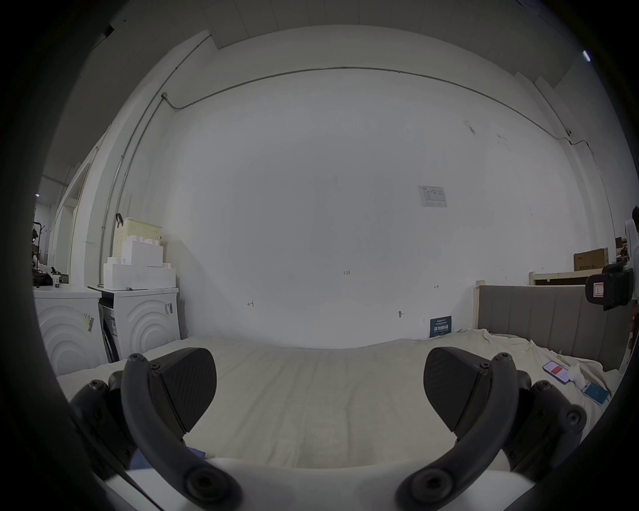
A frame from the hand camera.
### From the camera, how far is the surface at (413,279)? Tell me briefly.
Seen from the camera, the surface at (413,279) lies at a depth of 111.3 cm.

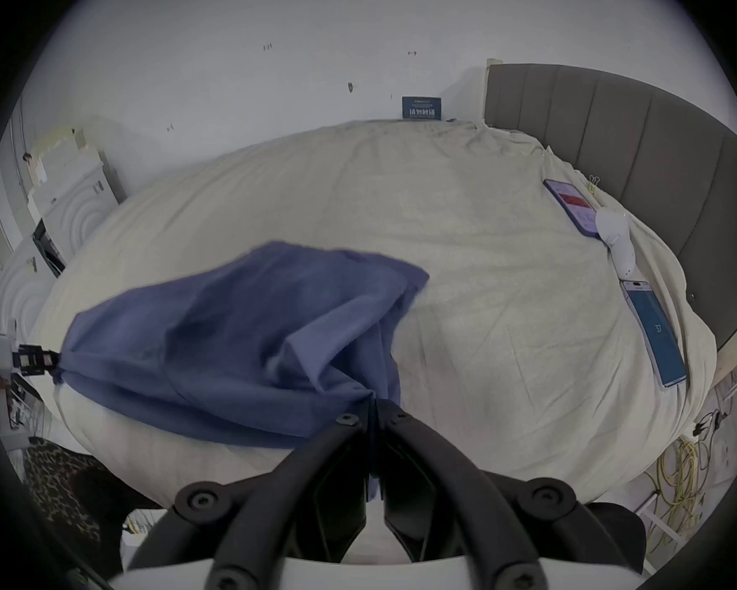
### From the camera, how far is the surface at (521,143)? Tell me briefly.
Seen from the camera, the surface at (521,143) lies at a depth of 47.4 cm.

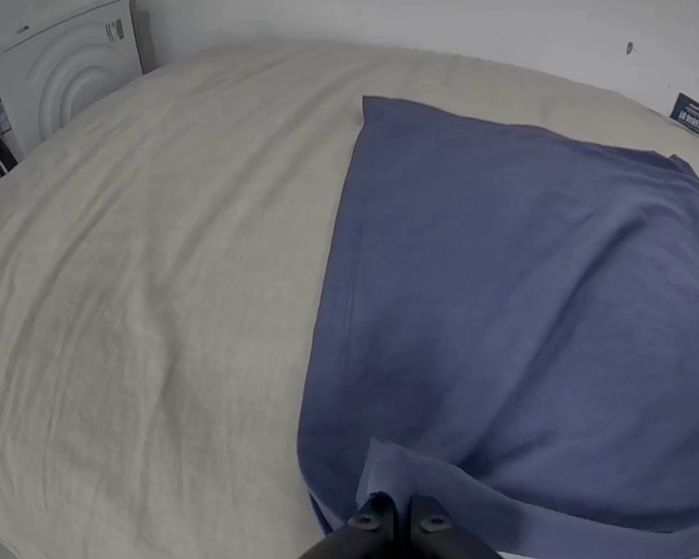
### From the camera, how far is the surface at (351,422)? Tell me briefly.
Seen from the camera, the surface at (351,422) lies at a depth of 15.3 cm.

